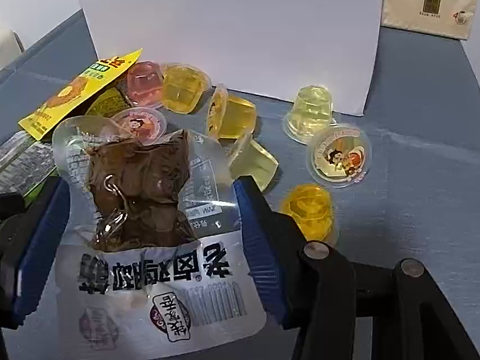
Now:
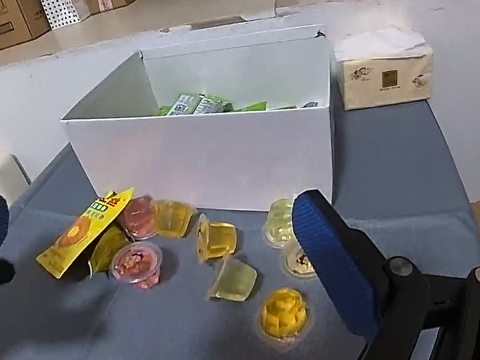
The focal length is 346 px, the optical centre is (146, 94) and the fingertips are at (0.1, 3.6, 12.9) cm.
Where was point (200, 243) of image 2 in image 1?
[212, 119]
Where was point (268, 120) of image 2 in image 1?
out of view
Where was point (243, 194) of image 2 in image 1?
[265, 78]
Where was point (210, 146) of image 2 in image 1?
[241, 7]
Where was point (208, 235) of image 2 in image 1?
[224, 111]
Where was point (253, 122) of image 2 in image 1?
out of view
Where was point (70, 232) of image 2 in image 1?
[62, 93]
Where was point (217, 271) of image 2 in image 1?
[231, 152]
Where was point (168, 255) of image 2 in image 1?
[172, 128]
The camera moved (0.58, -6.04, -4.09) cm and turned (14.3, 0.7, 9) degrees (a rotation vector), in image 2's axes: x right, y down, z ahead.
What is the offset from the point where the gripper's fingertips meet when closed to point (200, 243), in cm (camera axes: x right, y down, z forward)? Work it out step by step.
In image 1: (212, 119)
Lens distortion: too large to triangulate
Estimated depth ≈ 29.5 cm
Right of the camera ≈ 4.9 cm
Down from the camera ≈ 13.6 cm
Offset = (right, down, depth) - fingertips = (4.9, 13.6, 29.5) - (0.1, 3.6, 12.9) = (4.8, 10.0, 16.6) cm
Between the fingers? no
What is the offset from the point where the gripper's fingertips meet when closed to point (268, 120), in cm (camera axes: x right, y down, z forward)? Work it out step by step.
In image 1: out of view, so can't triangulate
Estimated depth ≈ 26.8 cm
Right of the camera ≈ 9.9 cm
Down from the camera ≈ 2.1 cm
Offset = (right, down, depth) - fingertips = (9.9, 2.1, 26.8) - (0.1, 3.6, 12.9) = (9.8, -1.5, 13.9) cm
Between the fingers? no
